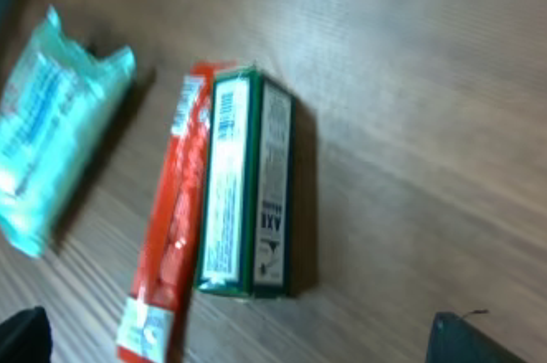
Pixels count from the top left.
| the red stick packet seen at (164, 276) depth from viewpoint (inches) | 10 |
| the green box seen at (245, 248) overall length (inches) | 4 |
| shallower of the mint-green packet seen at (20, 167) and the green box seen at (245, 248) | green box |
